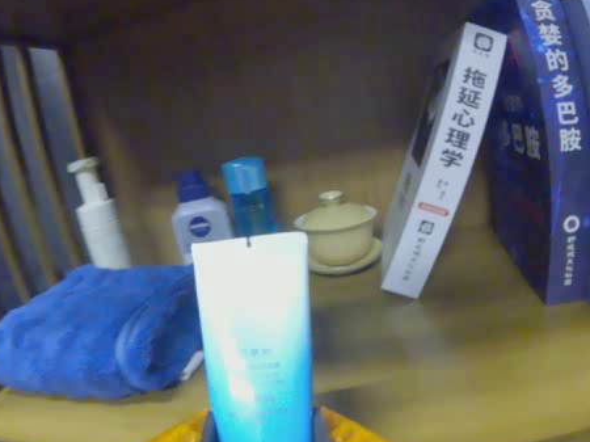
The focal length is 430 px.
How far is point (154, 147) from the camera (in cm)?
49.5
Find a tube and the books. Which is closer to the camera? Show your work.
Tube: at (256, 358), depth ≈ 12.1 cm
Books: at (544, 154), depth ≈ 24.0 cm
Depths: 12.1 < 24.0
Answer: tube
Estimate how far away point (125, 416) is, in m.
0.26
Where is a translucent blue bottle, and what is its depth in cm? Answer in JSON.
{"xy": [248, 197], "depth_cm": 41.3}
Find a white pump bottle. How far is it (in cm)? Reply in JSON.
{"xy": [101, 215], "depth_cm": 43.0}
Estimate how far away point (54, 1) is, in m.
0.31
